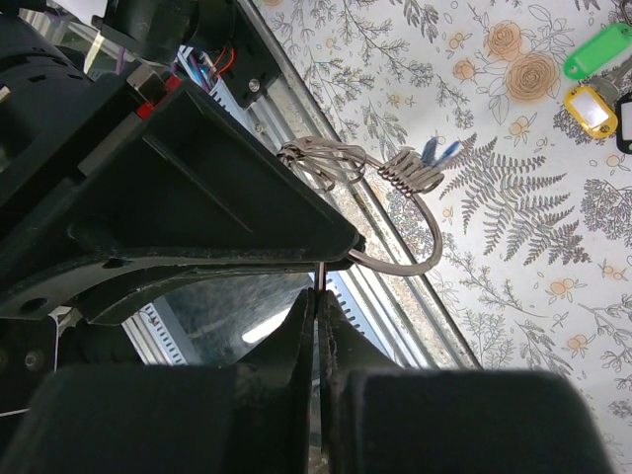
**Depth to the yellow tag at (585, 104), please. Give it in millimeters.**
I'd estimate 316 mm.

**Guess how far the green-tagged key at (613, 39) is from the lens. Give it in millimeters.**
It's roughly 298 mm from the lens.

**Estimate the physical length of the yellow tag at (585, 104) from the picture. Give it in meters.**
That's around 0.047 m.

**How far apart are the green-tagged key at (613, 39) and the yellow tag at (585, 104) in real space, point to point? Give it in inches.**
Estimated: 1.9 in.

